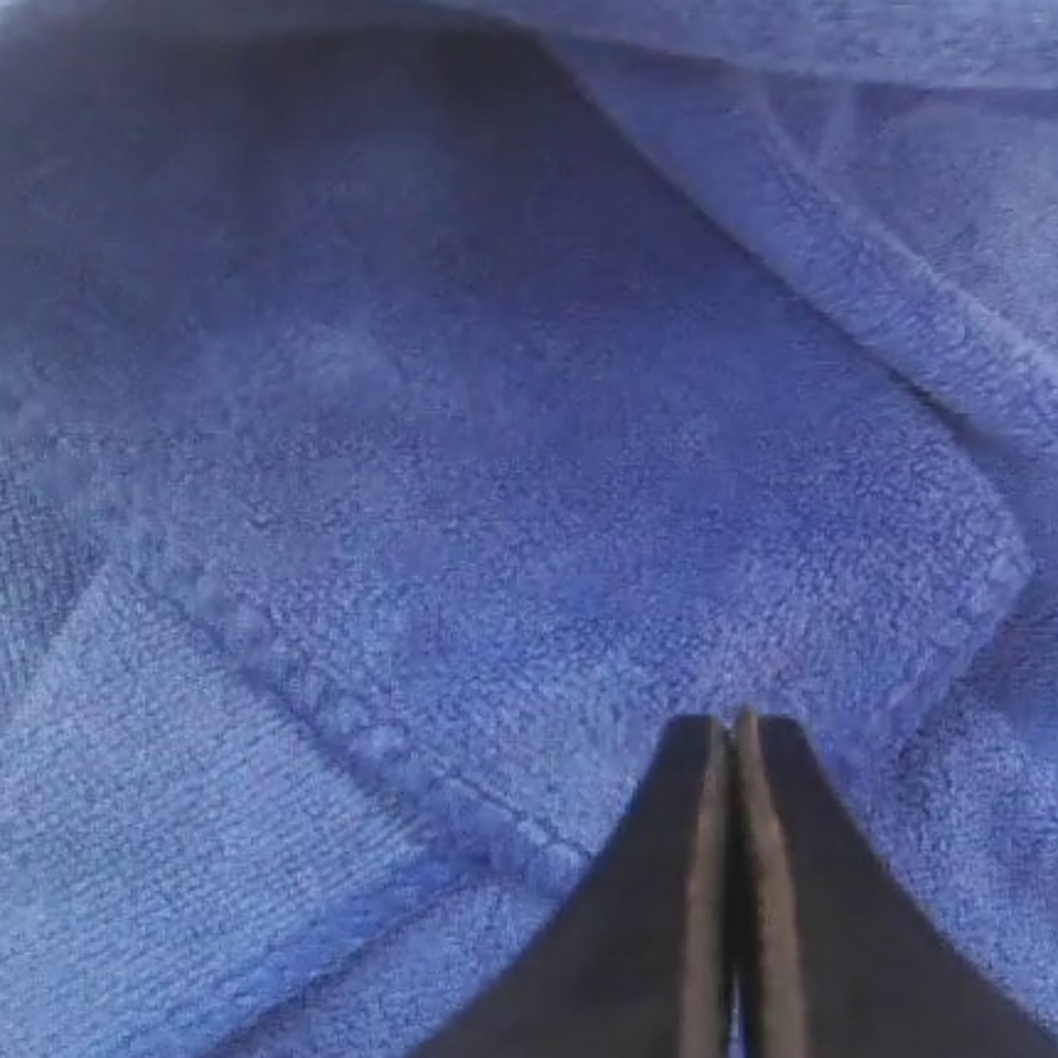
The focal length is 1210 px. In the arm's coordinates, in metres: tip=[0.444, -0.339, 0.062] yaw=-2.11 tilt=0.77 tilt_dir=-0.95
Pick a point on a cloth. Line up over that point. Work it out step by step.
Cloth: at (485, 362)
Spot straight below the gripper: (624, 824)
Offset right in the image ≈ -0.021 m
Offset up in the image ≈ 0.060 m
Image right, in the arm's axes = (cos(yaw), sin(yaw)) = (cos(-2.11), sin(-2.11)) = (-0.513, -0.858)
Image up, in the arm's axes = (-sin(yaw), cos(yaw)) = (0.858, -0.513)
Move = offset right × image right + offset up × image up = -0.021 × (-0.513, -0.858) + 0.060 × (0.858, -0.513) = (0.062, -0.013) m
New position = tip + move = (0.444, -0.339) + (0.062, -0.013) = (0.506, -0.352) m
Distance to move = √(0.062² + (-0.013)²) = 0.063 m
Already lined up (within 0.02 m)? 0.063 ≥ 0.02, so no
